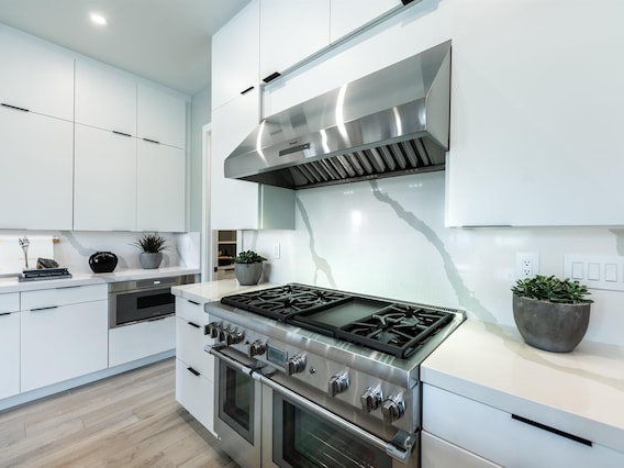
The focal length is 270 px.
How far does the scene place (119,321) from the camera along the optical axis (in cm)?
265

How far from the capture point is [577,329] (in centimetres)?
81

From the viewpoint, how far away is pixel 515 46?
2.77 ft

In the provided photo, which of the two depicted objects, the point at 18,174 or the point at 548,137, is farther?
the point at 18,174

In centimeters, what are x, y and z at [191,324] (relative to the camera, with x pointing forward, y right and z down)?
(179, -76, 58)

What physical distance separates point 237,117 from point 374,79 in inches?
44.1

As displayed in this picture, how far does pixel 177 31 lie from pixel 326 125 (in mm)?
2071

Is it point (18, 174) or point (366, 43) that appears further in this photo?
point (18, 174)

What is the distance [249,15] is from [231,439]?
8.66 ft

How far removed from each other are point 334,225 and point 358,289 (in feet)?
1.42

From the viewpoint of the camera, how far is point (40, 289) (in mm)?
2269

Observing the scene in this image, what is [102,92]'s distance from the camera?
2.83 meters

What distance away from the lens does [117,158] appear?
292 centimetres

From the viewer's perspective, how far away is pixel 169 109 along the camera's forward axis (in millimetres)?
3260

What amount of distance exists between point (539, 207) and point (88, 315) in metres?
3.25

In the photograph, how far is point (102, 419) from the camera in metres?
2.04

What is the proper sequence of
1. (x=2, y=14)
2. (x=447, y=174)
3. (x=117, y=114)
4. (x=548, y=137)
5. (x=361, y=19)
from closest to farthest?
(x=548, y=137) < (x=447, y=174) < (x=361, y=19) < (x=2, y=14) < (x=117, y=114)

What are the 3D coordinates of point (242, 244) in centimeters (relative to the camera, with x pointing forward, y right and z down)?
(241, -60, 9)

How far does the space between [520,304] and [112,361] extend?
320 centimetres

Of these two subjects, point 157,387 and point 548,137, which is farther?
point 157,387

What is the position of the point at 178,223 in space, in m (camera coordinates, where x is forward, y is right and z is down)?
(3.34, -1.58, -0.13)

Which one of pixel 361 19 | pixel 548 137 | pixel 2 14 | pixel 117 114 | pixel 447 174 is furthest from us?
pixel 117 114

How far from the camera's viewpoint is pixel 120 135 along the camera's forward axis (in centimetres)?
293
